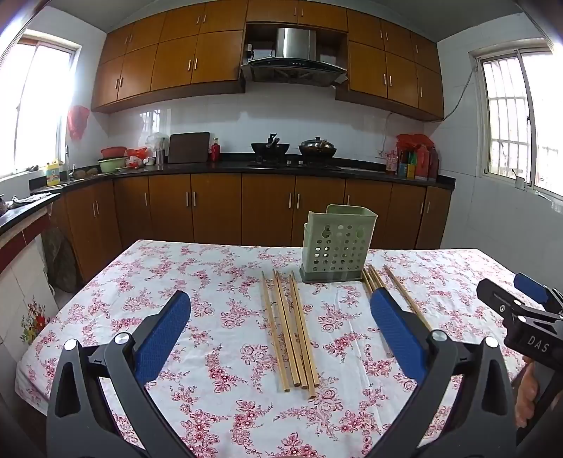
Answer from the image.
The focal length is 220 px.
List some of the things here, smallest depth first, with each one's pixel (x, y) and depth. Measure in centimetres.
wooden chopstick: [309, 383]; 19.4 cm
wooden chopstick: [289, 340]; 26.1 cm
green plastic utensil holder: [337, 241]; 38.2 cm
silver range hood: [295, 61]; 127.6 cm
red plastic bowl: [111, 152]; 149.4 cm
black wok: [266, 150]; 155.9 cm
black pan with lid: [316, 149]; 158.8 cm
red plastic bag: [406, 141]; 177.8 cm
dark cutting board: [188, 147]; 178.7 cm
red bottle: [215, 148]; 180.2 cm

